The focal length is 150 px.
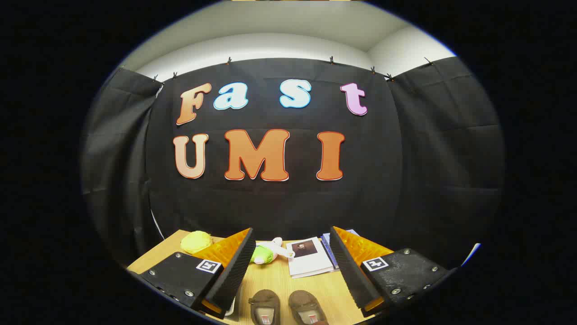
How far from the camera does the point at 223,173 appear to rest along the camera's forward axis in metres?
0.775

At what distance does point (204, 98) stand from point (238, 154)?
0.535 m

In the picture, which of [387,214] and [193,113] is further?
[387,214]

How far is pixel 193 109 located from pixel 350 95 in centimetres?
105.5

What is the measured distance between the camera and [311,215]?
2.659 ft

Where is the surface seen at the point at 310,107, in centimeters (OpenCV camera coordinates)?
(10.5, -40.8, 79.7)

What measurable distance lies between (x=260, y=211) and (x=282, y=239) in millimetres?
250

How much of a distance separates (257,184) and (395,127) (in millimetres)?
1024

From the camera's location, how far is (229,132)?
770 millimetres

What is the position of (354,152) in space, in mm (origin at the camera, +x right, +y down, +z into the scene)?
(362, -109, 818)

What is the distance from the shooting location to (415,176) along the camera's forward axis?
2.425ft

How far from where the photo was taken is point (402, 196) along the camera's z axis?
0.811 m

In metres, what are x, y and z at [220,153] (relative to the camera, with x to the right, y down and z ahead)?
(-0.412, -0.099, 0.772)

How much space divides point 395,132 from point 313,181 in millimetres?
714

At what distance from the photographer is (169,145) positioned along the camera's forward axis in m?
0.746

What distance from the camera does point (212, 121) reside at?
30.12 inches

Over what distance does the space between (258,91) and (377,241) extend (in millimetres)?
1433

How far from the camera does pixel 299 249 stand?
1.834ft

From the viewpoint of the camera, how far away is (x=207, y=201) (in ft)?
2.533
